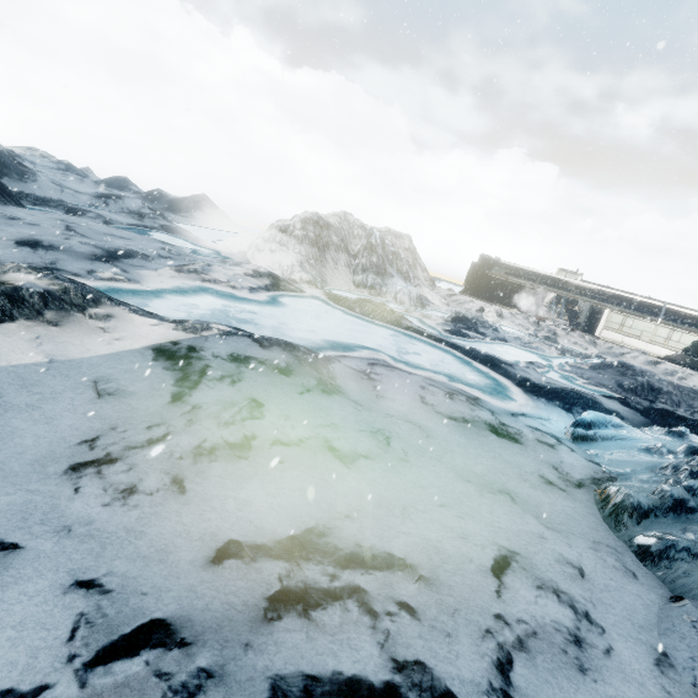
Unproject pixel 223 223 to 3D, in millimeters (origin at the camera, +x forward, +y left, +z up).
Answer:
(54479, 17331, 17497)

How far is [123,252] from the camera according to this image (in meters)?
20.3

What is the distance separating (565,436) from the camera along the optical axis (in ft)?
41.6

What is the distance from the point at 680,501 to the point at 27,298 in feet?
51.4

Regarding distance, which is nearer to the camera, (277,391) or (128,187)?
(277,391)

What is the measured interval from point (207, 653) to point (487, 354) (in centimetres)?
1863

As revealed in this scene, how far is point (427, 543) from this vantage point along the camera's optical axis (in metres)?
6.40

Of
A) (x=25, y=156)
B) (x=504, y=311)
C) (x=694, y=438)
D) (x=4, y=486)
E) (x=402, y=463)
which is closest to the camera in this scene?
(x=4, y=486)

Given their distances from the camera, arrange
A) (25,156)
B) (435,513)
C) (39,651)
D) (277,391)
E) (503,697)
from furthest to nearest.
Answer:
(25,156) > (277,391) > (435,513) > (503,697) > (39,651)

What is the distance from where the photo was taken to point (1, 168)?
114 ft

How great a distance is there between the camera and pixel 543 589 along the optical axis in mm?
5956

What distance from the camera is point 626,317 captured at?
3484 centimetres

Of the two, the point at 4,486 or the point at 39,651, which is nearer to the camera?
the point at 39,651

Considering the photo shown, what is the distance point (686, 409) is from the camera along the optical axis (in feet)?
64.7

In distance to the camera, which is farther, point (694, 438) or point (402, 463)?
point (694, 438)

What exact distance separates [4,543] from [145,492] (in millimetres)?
1570

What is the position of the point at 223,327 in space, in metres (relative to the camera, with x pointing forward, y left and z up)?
(12.11, 3.81, 0.67)

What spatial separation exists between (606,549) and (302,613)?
632 cm

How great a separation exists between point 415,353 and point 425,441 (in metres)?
9.96

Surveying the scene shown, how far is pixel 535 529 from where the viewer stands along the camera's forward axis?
7.54m

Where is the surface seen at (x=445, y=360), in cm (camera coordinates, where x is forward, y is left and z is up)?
(1946, -484, -56)

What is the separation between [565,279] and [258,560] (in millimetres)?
43542

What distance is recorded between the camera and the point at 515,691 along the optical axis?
14.3ft
